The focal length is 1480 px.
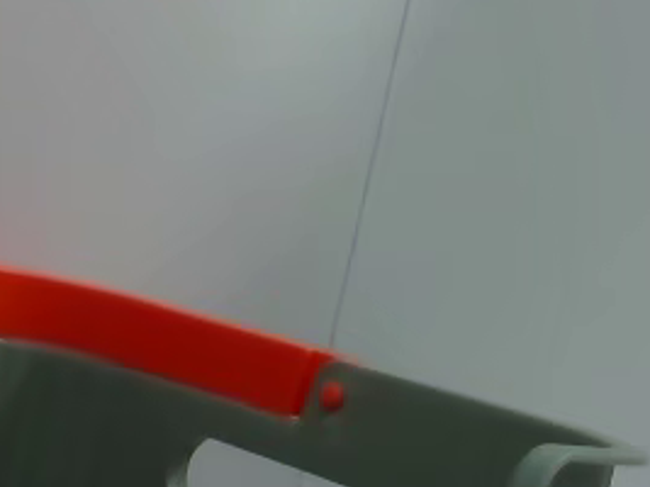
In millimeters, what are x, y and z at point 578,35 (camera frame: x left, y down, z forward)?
(-133, -110, 782)

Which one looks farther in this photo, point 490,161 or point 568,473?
point 490,161

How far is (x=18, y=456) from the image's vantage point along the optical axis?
1.664 feet

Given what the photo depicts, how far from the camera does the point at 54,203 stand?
541mm

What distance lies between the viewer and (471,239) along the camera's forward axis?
0.743 metres

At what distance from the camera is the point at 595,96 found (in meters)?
0.806

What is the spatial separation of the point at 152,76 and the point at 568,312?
13.73 inches

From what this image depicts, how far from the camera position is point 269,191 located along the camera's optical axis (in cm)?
62.5

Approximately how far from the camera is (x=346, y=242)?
2.199 feet

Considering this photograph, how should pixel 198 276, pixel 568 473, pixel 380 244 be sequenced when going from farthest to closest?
pixel 380 244 → pixel 198 276 → pixel 568 473

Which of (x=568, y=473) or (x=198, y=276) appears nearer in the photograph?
(x=568, y=473)

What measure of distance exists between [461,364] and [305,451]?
30.6 cm

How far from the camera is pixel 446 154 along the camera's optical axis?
0.715 m

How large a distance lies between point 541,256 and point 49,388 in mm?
359

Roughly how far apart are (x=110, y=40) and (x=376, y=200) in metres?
0.177

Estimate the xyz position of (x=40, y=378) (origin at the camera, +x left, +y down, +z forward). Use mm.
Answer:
(98, 47, 511)

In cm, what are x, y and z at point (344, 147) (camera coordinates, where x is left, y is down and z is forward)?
(-0.9, -4.3, 65.6)

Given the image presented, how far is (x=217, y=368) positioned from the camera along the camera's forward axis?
1.596ft

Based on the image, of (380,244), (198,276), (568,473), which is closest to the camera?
(568,473)

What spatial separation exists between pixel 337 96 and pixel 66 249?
0.508 ft

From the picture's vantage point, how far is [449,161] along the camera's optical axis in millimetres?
718

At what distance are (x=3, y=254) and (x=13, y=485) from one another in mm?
82

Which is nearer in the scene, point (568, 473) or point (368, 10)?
point (568, 473)
